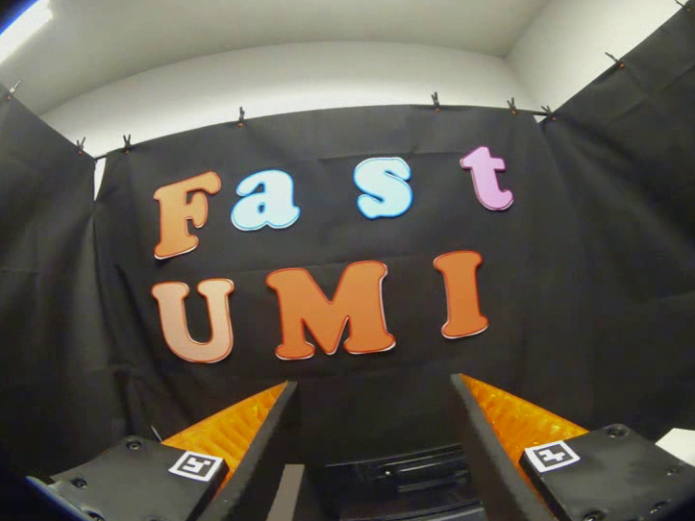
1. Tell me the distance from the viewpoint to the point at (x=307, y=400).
roughly 87.1 cm
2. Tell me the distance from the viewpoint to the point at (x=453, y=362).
roughly 89.1 cm
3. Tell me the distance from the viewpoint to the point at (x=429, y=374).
roughly 88.4 cm
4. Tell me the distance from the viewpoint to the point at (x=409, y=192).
roughly 101.0 cm
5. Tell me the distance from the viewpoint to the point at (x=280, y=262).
roughly 95.6 cm
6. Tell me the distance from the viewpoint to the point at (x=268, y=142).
roughly 105.2 cm
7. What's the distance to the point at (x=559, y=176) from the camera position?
roughly 106.7 cm
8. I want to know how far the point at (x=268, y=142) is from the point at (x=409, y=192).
roughly 56.1 cm
